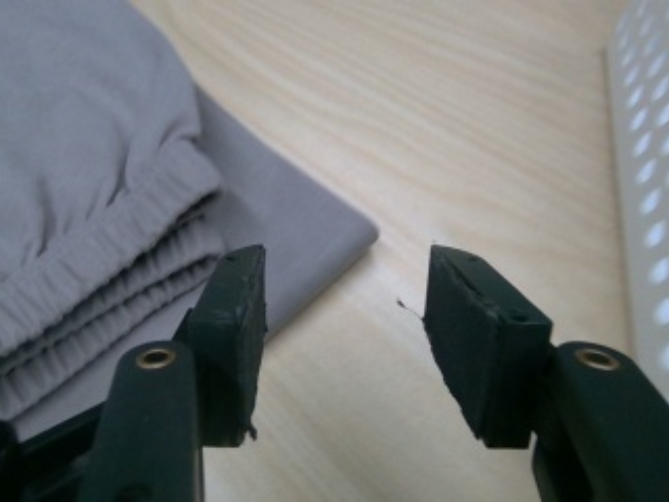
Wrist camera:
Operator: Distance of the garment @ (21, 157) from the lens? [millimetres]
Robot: 177 mm.
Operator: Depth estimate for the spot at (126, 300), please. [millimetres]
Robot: 153 mm.
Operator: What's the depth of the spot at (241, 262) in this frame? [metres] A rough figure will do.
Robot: 0.09 m.
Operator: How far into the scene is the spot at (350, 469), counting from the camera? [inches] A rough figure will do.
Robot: 5 in.
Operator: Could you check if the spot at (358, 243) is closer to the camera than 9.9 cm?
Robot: No.
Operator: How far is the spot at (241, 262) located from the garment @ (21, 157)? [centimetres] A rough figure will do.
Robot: 14 cm.
